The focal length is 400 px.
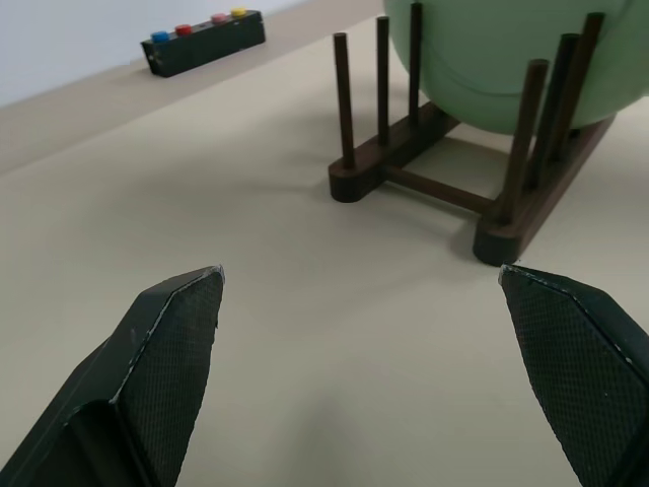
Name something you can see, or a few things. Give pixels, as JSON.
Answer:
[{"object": "mint green plate", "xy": [507, 61]}]

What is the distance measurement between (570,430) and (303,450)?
8.8 cm

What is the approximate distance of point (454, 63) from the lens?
24.9 cm

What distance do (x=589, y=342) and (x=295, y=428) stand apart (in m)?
0.103

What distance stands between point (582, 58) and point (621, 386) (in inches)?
7.59

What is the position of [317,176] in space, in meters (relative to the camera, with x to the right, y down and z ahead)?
(-0.004, -0.051, 0.295)

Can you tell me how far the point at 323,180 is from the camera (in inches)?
11.45

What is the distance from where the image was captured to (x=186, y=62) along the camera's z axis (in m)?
0.546

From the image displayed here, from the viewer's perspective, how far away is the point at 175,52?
53.1 centimetres

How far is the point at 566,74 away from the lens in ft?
0.637

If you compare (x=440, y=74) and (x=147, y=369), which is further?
(x=440, y=74)

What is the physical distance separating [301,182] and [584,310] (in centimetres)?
23.5

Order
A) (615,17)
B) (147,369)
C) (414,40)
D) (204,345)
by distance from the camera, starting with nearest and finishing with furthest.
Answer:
(147,369) → (204,345) → (615,17) → (414,40)

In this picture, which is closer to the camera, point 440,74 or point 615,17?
point 615,17

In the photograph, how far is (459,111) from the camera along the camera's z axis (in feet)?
0.890

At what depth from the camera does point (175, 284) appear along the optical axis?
81 mm

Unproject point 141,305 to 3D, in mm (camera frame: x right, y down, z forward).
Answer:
(-33, 11, 72)

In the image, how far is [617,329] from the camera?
6.6 cm
